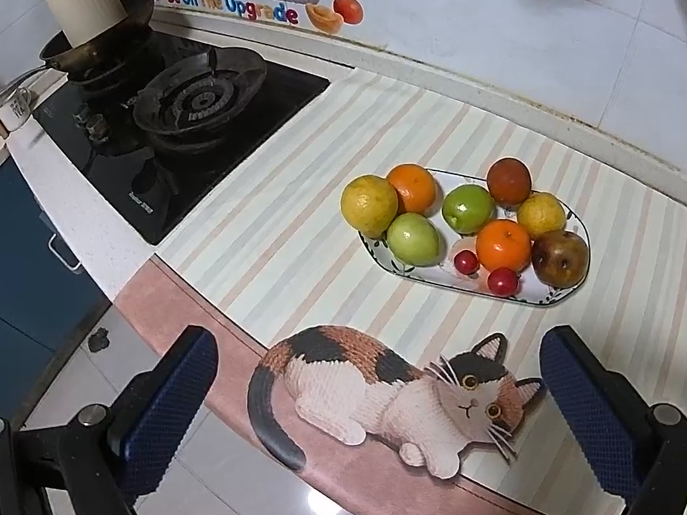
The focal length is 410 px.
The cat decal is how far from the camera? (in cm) 38.1
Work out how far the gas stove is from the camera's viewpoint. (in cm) 62.2
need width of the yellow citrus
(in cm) 6.2
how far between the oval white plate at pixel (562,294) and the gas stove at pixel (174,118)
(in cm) 63.9
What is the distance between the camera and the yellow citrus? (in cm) 42.3
